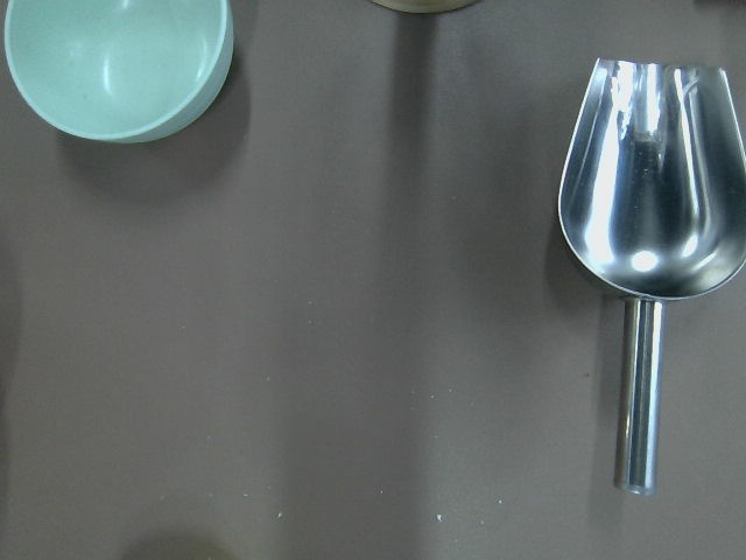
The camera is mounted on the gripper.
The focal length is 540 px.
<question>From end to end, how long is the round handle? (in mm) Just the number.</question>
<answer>93</answer>
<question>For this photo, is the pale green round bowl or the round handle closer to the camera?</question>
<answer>round handle</answer>
